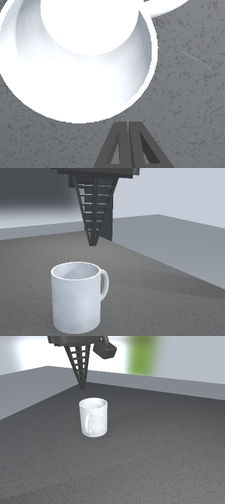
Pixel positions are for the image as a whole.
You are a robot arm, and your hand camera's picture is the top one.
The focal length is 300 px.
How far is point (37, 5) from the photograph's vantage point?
9.16 inches

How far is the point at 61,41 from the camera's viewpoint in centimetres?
26.1

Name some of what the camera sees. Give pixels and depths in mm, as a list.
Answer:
- mug (83, 38): 259 mm

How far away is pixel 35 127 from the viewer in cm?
31.2

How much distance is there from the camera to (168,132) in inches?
12.29

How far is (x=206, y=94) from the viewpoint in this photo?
11.40 inches
